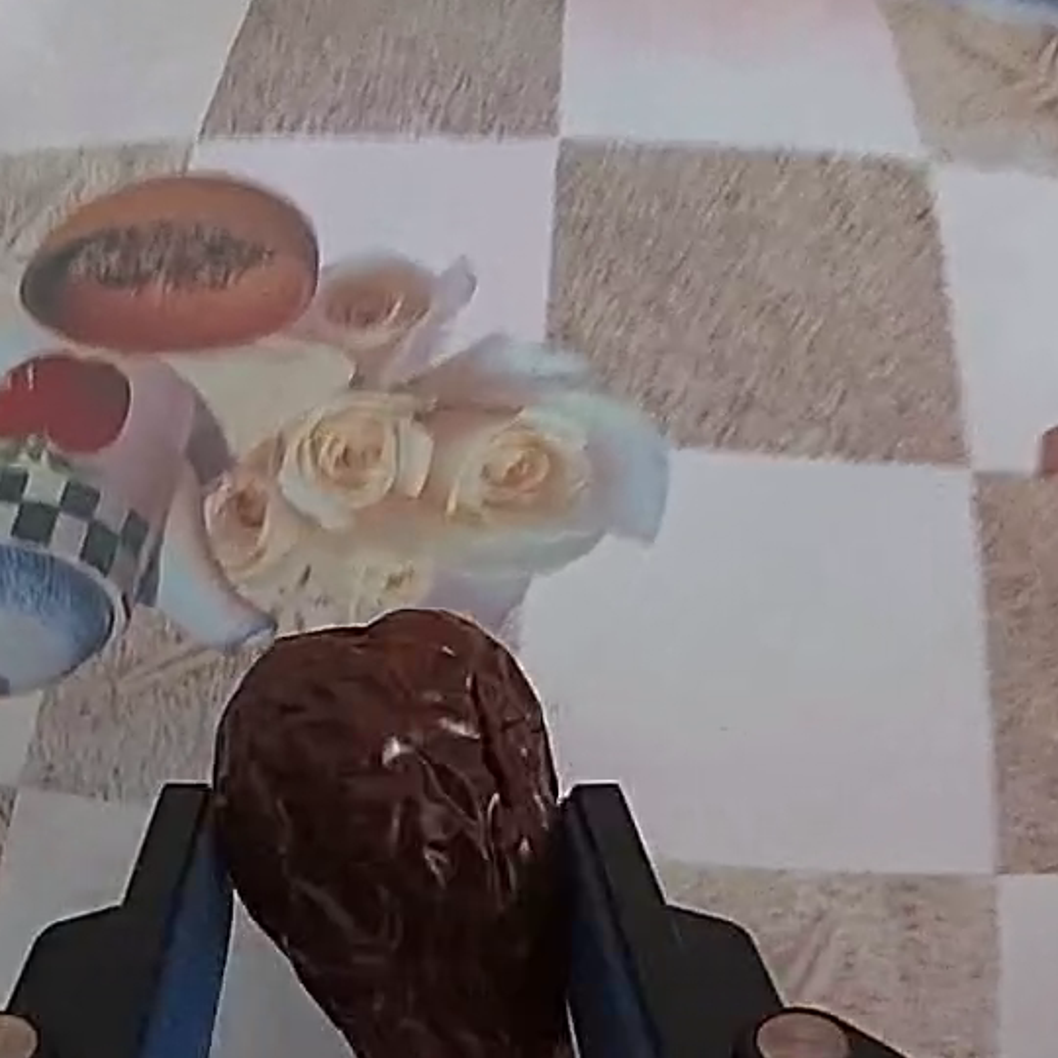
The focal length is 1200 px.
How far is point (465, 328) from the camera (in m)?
0.183
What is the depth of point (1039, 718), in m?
0.141
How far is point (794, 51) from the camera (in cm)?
20.6
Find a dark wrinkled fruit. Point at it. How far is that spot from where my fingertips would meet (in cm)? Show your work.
Where the fingertips would meet: at (388, 842), depth ≈ 12.9 cm
Dark wrinkled fruit: at (379, 788), depth ≈ 9.3 cm
Ahead = object depth − fingertip depth = 9.3 − 12.9 = -3.6 cm
Right of the fingertips ≈ -0.1 cm
Down from the fingertips ≈ -1.5 cm
Distance = √(ahead² + right² + down²) = √((-3.6)² + (-0.1)² + (-1.5)²) = 3.9 cm
